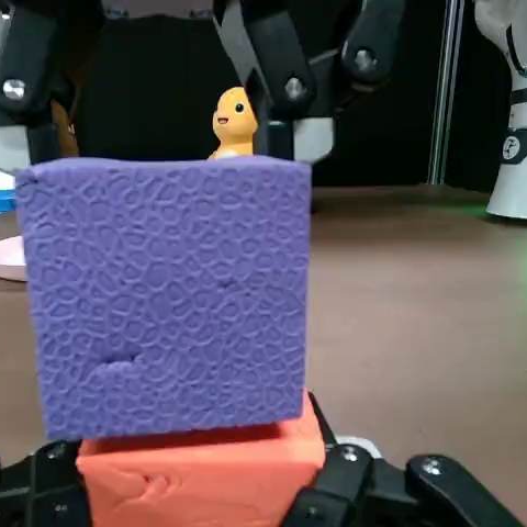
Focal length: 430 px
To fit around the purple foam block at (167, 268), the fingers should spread 6 cm.
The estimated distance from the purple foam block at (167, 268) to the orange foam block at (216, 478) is 5 cm.
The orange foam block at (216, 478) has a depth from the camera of 10 cm.
